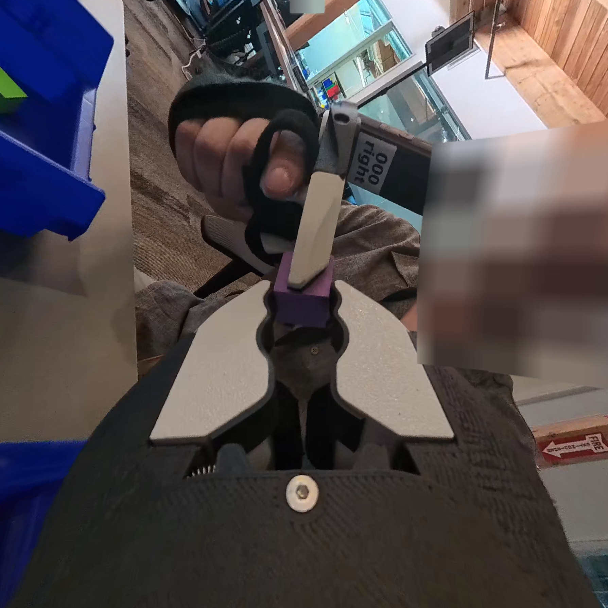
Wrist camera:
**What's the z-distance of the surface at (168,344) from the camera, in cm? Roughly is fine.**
45cm

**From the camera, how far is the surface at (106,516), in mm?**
50mm

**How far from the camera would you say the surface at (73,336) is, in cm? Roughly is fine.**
24cm

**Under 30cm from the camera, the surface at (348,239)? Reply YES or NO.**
NO

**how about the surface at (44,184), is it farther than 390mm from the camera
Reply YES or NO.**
NO

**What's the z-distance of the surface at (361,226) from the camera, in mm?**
449mm

